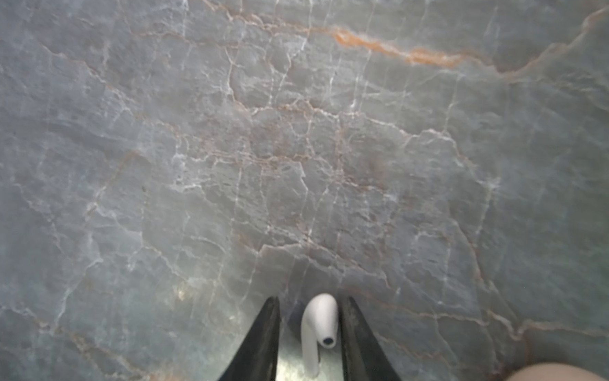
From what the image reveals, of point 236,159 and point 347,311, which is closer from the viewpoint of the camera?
point 347,311

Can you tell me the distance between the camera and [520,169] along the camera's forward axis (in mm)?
90

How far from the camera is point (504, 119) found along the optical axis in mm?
90

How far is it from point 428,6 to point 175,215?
0.14 metres

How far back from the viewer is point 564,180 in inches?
3.45

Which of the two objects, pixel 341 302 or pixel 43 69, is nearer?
pixel 341 302

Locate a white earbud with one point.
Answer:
[320, 319]

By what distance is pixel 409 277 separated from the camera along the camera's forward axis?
96 mm

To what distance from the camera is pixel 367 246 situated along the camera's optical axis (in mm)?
99

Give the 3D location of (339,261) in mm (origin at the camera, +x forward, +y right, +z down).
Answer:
(100, 15, 28)

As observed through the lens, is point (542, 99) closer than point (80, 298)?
Yes

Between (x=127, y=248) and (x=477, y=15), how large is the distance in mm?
185

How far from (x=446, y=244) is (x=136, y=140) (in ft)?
0.49

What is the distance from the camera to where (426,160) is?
3.74 inches

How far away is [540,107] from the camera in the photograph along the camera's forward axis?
8.8cm

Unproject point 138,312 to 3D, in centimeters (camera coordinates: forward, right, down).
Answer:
(11.5, -7.9, 5.4)

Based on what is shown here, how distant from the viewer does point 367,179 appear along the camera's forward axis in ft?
0.32

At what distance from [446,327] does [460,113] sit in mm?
81
